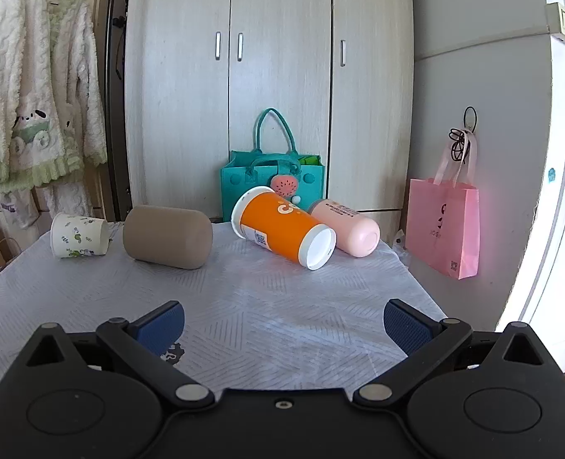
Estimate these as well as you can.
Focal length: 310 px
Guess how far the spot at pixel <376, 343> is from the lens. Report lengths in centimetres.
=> 26.2 cm
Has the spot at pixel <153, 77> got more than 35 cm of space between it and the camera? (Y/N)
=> Y
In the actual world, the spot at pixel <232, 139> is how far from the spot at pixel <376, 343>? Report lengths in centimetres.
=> 85.0 cm
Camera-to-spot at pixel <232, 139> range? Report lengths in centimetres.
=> 97.2 cm
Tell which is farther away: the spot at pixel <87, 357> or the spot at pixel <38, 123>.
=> The spot at pixel <38, 123>
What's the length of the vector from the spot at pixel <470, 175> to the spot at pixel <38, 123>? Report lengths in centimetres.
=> 116.3 cm
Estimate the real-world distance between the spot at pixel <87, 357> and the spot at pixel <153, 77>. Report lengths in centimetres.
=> 99.3 cm
